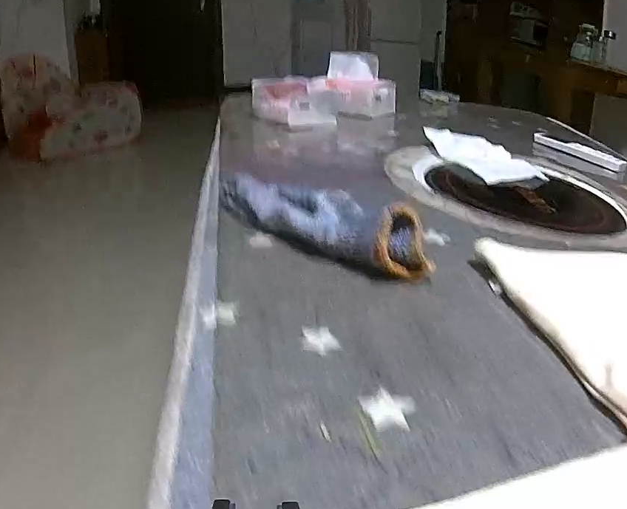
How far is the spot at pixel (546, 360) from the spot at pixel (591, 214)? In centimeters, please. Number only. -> 33.9
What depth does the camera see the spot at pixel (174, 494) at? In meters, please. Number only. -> 0.202
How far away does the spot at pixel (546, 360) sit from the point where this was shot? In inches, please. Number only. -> 11.7
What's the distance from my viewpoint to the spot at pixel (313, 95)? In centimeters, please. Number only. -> 79.6
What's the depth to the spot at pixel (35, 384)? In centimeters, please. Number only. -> 129.1
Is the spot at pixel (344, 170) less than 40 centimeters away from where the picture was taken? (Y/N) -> N
